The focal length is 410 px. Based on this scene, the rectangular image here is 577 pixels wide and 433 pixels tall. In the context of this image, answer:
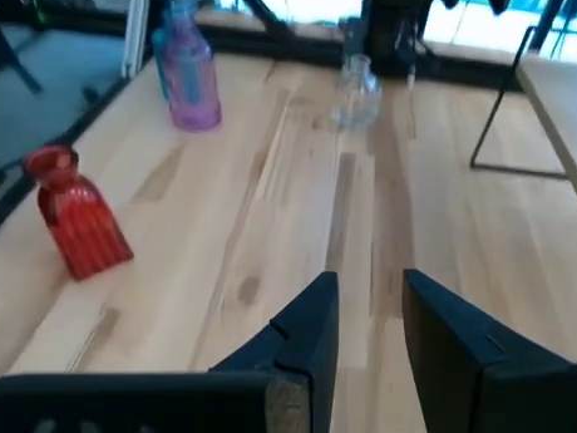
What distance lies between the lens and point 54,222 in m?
0.339

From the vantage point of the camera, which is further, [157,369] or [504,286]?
[504,286]

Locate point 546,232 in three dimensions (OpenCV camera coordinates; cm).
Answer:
(29.0, 1.8, 42.7)

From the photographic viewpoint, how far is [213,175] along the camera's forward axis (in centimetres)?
48.1

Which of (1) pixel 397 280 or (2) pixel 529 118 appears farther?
(2) pixel 529 118

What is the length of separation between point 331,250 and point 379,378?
134 millimetres

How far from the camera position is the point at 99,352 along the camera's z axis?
33.2 centimetres

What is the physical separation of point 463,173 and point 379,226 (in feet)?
0.508

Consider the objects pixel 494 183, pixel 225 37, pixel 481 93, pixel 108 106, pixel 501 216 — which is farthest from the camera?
pixel 225 37

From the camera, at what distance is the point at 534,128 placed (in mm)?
572

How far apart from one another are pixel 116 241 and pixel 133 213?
0.060 m

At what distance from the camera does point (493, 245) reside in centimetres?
41.3

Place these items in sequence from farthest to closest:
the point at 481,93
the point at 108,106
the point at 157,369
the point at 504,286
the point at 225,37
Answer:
the point at 225,37 → the point at 481,93 → the point at 108,106 → the point at 504,286 → the point at 157,369

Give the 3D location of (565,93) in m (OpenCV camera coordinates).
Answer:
(0.258, -0.115, 0.352)

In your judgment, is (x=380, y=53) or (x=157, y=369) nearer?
(x=157, y=369)

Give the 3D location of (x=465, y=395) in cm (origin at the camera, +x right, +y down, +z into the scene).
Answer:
(2.9, 2.9, 6.4)

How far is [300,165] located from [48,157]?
0.861 ft

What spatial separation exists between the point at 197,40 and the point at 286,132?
5.93 inches

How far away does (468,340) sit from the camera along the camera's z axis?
2.53 inches

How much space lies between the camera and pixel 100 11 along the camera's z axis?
0.738 meters

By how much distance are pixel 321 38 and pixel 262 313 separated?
54.1cm

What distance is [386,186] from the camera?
475 mm

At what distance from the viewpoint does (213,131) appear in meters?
0.540
